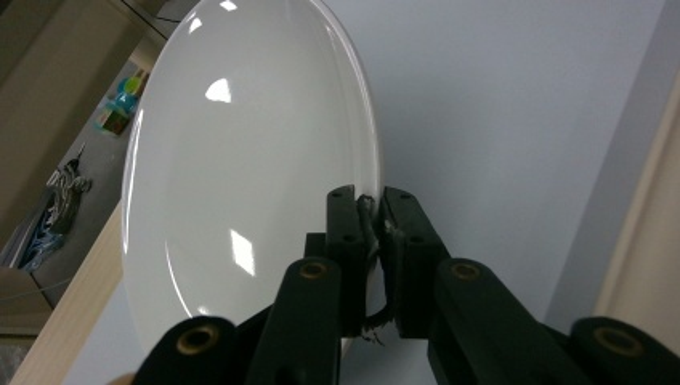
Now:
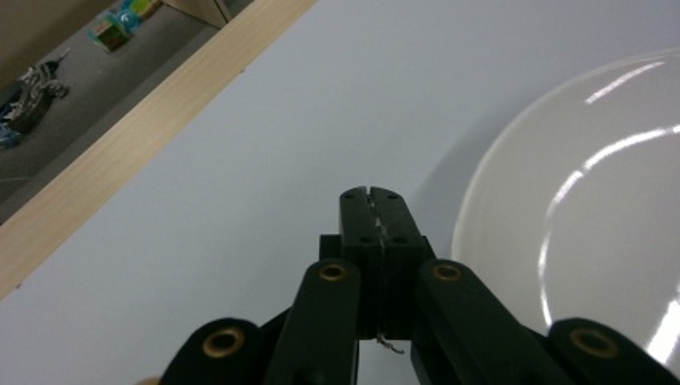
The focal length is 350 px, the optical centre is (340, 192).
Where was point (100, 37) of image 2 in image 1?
[105, 126]
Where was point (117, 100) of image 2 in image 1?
hidden
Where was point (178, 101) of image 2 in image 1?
hidden
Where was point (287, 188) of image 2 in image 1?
hidden
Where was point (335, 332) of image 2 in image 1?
on the gripper
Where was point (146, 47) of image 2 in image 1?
hidden
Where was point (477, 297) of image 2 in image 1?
on the gripper
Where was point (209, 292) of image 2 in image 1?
out of view
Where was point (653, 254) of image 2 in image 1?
out of view
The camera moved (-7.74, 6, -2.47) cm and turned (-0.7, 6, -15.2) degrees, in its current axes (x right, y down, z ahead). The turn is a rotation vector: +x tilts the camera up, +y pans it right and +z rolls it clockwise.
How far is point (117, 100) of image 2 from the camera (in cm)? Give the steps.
In image 1: hidden, so can't triangulate
Depth ≈ 140.2 cm
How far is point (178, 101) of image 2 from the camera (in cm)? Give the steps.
In image 1: hidden, so can't triangulate
Depth ≈ 30.5 cm
